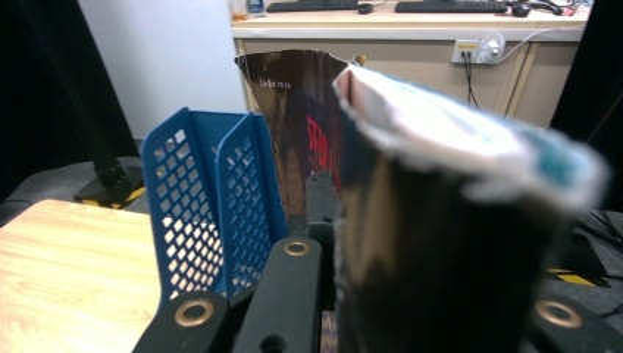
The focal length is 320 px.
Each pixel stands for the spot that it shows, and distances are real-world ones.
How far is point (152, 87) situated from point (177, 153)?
4.959 feet

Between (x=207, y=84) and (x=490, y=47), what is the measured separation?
1238 mm

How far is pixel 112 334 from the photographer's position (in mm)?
436

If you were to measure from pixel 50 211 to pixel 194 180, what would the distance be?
47.5cm

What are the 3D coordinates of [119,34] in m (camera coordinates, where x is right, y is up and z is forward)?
(-0.904, 0.670, 1.499)

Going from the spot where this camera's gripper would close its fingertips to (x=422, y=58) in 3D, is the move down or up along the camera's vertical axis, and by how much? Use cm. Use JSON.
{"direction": "up", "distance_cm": 47.9}

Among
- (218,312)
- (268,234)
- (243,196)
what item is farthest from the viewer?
(268,234)

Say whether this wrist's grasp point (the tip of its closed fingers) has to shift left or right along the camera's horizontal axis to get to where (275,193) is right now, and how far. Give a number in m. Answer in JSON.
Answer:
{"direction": "left", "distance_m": 0.054}

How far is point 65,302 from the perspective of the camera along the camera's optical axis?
18.92 inches

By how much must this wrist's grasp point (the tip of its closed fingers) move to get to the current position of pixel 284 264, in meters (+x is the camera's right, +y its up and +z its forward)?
(-0.015, -0.013, -0.042)

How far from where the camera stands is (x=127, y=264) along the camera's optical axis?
531 millimetres

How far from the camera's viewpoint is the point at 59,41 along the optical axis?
1.306m

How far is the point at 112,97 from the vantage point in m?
1.479

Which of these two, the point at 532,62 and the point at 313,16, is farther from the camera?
the point at 313,16

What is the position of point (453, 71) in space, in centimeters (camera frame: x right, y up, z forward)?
(57.2, 42.1, 127.5)

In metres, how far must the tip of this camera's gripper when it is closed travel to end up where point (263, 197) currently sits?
0.302

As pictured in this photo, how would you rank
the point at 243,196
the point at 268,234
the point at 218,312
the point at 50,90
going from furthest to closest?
the point at 50,90
the point at 268,234
the point at 243,196
the point at 218,312

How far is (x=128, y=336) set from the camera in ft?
1.419

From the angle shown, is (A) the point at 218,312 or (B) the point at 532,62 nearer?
(A) the point at 218,312

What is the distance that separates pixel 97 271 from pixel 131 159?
150.2cm

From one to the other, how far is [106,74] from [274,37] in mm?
768

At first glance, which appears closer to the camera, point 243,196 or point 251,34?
point 243,196

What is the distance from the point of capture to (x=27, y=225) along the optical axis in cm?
62.3

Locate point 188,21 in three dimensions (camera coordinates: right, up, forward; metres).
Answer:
(-0.535, 0.680, 1.394)

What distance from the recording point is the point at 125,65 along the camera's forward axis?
1.596m

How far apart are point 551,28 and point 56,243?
1559 mm

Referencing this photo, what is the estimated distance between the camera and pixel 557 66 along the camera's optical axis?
1.188 meters
